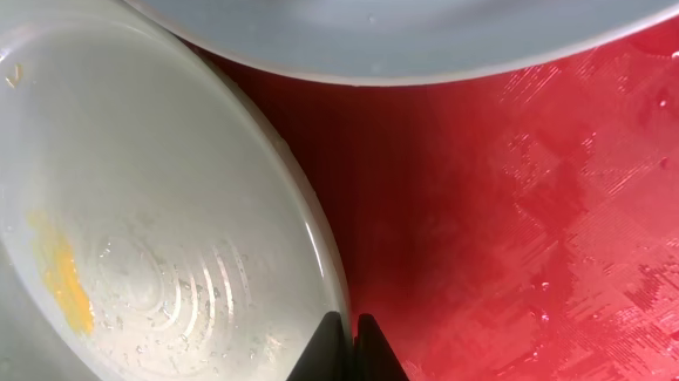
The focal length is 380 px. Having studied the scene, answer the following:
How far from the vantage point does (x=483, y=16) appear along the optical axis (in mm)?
71

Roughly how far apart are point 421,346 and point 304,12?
0.089 m

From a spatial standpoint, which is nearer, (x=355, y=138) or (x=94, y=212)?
(x=355, y=138)

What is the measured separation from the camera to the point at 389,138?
8.9 centimetres

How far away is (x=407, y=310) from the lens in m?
0.101

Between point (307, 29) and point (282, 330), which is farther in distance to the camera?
point (282, 330)

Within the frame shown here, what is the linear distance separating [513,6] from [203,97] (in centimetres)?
7.7

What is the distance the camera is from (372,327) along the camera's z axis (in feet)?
0.268

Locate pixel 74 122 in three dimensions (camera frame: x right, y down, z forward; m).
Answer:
(-0.085, -0.022, 0.123)

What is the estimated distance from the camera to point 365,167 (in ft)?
0.308

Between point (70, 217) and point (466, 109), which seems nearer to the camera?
point (466, 109)

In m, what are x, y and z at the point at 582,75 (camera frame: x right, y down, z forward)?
(0.047, -0.022, 0.071)

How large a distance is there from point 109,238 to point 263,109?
77 millimetres

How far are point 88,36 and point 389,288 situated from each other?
0.111 m

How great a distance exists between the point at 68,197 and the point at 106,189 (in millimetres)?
19

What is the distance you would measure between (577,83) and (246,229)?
0.289 ft

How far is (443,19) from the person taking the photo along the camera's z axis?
0.073 meters

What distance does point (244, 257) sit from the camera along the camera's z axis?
11.3 centimetres

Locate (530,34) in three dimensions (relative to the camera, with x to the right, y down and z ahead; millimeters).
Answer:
(35, -28, 68)

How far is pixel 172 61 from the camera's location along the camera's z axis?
0.102m

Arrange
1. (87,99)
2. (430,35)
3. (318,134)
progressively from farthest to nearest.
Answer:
(87,99) → (318,134) → (430,35)

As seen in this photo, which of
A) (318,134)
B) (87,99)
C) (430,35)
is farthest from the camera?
(87,99)

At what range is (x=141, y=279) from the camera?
132 mm
